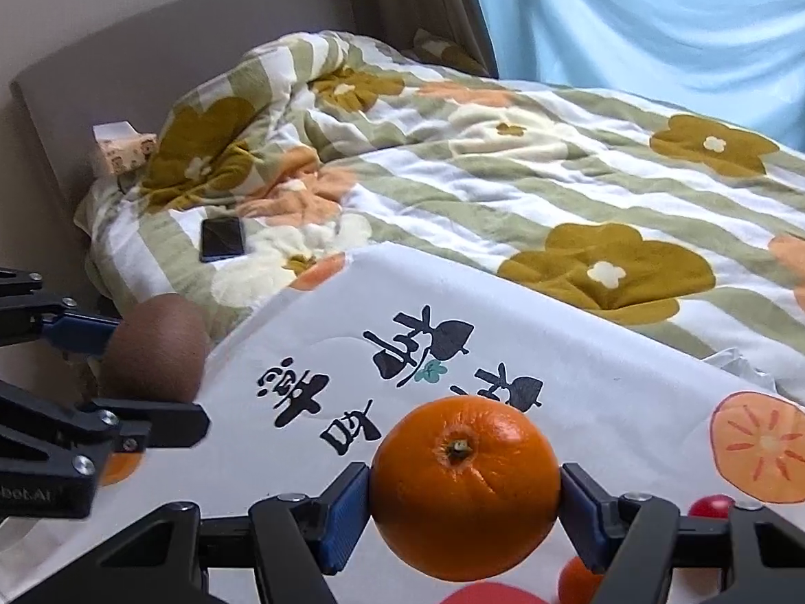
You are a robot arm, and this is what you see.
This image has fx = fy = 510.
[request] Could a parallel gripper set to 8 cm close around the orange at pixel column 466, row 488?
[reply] yes
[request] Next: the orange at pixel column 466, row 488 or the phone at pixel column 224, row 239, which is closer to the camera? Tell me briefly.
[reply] The orange sits closer.
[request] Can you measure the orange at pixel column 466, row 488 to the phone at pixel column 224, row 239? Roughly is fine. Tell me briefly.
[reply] I get 83 cm.
